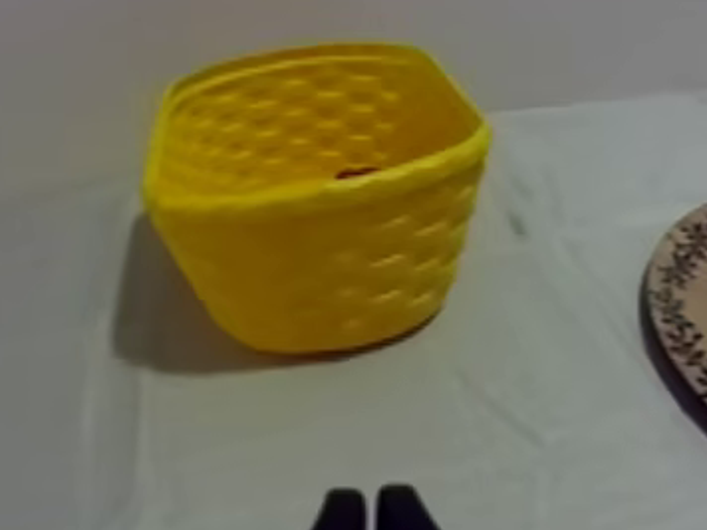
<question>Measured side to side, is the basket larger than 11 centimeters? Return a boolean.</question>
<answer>true</answer>
